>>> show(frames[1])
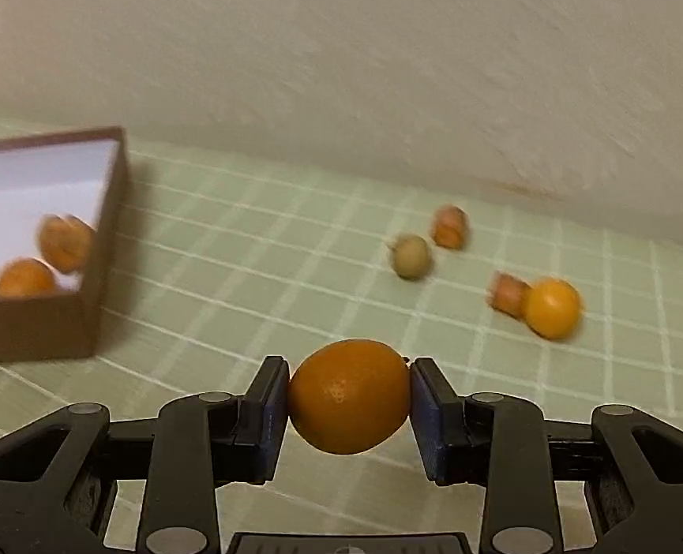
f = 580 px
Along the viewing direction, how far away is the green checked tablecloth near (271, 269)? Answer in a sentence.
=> In this image, the depth of the green checked tablecloth near (271, 269) is roughly 37 centimeters.
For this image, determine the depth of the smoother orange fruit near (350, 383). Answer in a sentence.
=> The smoother orange fruit near (350, 383) lies at roughly 13 centimeters from the camera.
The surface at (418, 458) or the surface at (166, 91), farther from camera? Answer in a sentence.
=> Comparing the surface at (166, 91) and the surface at (418, 458), the more distant object is the surface at (166, 91).
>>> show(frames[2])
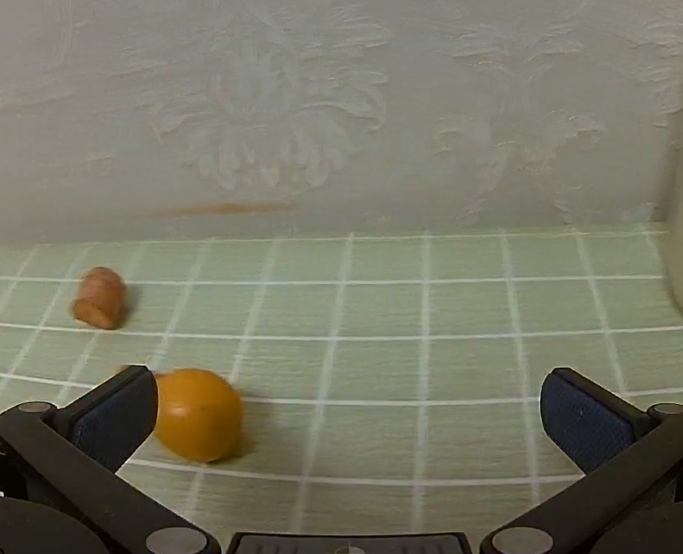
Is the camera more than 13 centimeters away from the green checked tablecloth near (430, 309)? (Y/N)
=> Y.
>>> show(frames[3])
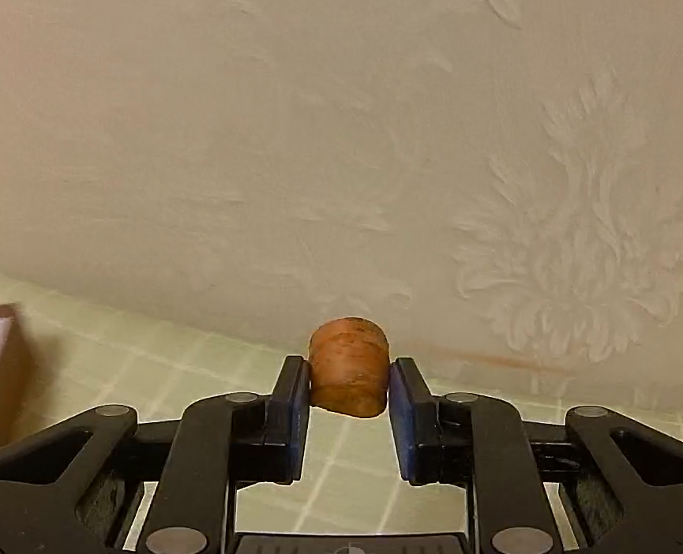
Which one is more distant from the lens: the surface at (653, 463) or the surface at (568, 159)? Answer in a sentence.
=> As for the surface at (653, 463) and the surface at (568, 159), the farther away is the surface at (568, 159).
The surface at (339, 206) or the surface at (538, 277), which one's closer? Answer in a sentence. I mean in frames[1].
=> From the camera's viewpoint, the closer of the surface at (538, 277) and the surface at (339, 206) is the surface at (538, 277).
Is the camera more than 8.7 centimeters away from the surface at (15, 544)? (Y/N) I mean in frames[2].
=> N.
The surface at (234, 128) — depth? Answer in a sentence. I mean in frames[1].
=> Relative to the camera, the surface at (234, 128) sits at a depth of 51 centimeters.
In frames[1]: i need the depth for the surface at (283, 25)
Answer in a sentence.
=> The depth at the surface at (283, 25) is 44 centimeters.
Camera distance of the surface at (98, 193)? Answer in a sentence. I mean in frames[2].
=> The picture puts the surface at (98, 193) at a depth of 34 centimeters.
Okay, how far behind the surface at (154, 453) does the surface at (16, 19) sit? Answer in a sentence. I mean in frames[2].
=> From the camera, the surface at (16, 19) is more distant than the surface at (154, 453) by 6 centimeters.
